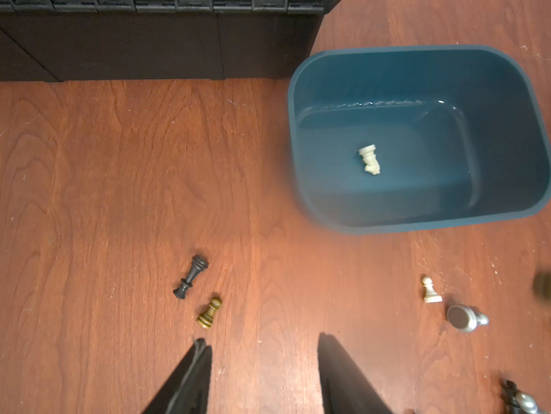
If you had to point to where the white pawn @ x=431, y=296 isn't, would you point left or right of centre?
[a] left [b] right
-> a
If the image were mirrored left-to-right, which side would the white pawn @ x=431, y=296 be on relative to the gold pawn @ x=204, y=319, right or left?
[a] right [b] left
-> b
